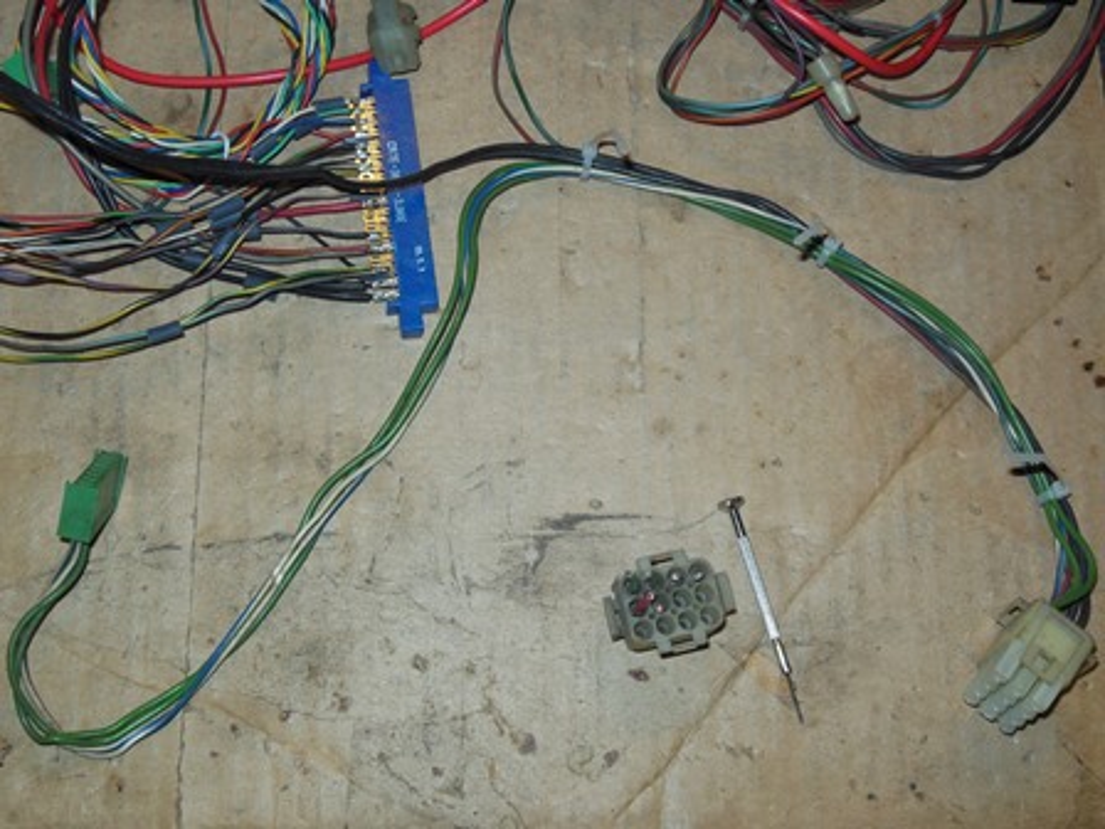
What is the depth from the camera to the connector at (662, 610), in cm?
40.5
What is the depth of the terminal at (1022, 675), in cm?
39.8
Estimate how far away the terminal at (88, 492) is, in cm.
41.0
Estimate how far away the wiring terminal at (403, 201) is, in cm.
44.7
